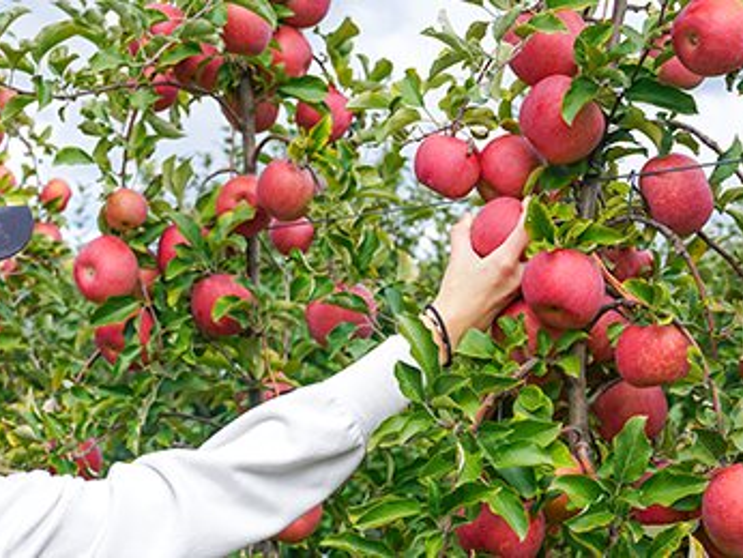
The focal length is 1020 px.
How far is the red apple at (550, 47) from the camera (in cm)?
126.1
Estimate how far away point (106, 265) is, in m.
1.66
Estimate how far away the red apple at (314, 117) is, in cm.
179.8
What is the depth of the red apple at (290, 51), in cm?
168.7
